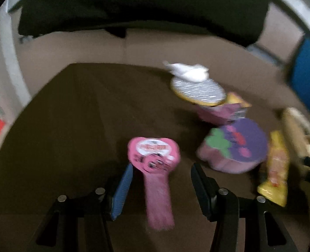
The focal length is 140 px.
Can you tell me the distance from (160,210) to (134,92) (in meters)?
0.180

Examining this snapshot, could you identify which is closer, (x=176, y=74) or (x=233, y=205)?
(x=233, y=205)

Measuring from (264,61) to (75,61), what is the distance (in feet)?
1.682

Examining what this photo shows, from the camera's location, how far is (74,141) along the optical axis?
0.477 ft

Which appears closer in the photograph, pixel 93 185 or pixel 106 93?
pixel 93 185

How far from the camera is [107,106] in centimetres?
19.0

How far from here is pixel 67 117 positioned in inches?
6.60

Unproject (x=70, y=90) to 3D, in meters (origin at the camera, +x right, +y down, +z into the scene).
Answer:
(-0.156, -0.065, 0.208)

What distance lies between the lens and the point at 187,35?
239mm

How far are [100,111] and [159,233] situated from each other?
0.169 metres

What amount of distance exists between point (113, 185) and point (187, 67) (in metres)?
0.230

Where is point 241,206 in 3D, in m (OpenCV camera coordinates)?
(0.056, 0.052, 0.063)

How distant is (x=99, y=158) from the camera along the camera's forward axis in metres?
0.137

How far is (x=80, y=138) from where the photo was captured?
0.150 metres

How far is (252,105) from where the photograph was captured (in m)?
0.254

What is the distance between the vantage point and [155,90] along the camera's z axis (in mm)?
227

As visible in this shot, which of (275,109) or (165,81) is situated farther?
(275,109)
